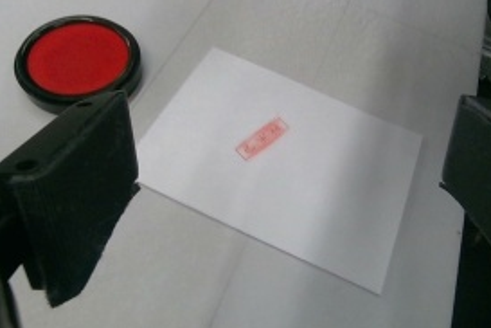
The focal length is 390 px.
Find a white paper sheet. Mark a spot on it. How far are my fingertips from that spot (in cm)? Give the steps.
Where the fingertips would meet: pixel (281, 134), depth ≈ 10.8 cm
White paper sheet: pixel (313, 197), depth ≈ 21.5 cm
Forward = object depth - fingertip depth = 21.5 - 10.8 = 10.7 cm
Right of the fingertips ≈ 2.2 cm
Down from the fingertips ≈ 3.0 cm
Straight-line distance = √(forward² + right² + down²) = √(10.7² + 2.2² + 3.0²) = 11.3 cm
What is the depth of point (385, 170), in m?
0.23
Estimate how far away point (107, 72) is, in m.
0.22
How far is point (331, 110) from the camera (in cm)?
24.6
